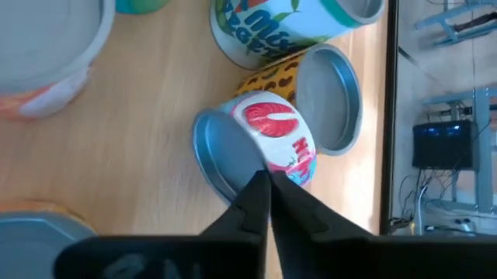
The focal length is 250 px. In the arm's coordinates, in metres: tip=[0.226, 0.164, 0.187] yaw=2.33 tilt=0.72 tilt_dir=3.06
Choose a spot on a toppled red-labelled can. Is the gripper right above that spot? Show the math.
Toppled red-labelled can: pixel (260, 147)
Spot straight below the gripper: (209, 175)
Gap right in the picture: about -0.012 m, ignoring height (the point only appears right of the landing spot because of the viewpoint)
Gap up in the picture: about 0.014 m
Picture right, in the arm's axes = (cos(yaw), sin(yaw)) = (cos(2.33), sin(2.33)) = (-0.688, 0.725)
Picture up, in the arm's axes = (-sin(yaw), cos(yaw)) = (-0.725, -0.688)
Move = gap right * picture right + gap up * picture up = -0.012 * (-0.688, 0.725) + 0.014 * (-0.725, -0.688) = (-0.002, -0.018) m
Goal = tip + move = (0.226, 0.164) + (-0.002, -0.018) = (0.224, 0.146) m
Length of the move = sqrt((-0.002)^2 + (-0.018)^2) = 0.018 m
Lined up (within 0.02 m)? 0.018 < 0.02, so yes
